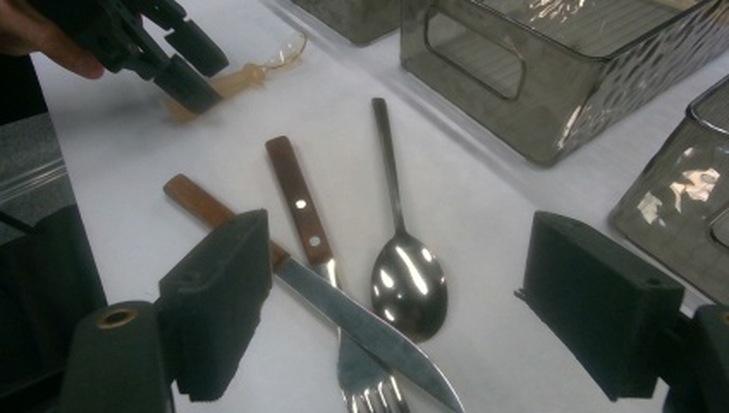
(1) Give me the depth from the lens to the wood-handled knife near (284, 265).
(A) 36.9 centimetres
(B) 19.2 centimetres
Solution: B
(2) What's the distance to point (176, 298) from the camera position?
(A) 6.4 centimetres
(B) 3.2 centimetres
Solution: A
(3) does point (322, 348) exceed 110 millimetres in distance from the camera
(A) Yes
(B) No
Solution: A
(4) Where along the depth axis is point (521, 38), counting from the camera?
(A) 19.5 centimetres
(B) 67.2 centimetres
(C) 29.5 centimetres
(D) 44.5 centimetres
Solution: A
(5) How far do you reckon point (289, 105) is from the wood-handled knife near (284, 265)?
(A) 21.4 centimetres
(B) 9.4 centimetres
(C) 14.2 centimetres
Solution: C
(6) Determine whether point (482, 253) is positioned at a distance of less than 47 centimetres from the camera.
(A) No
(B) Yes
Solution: B
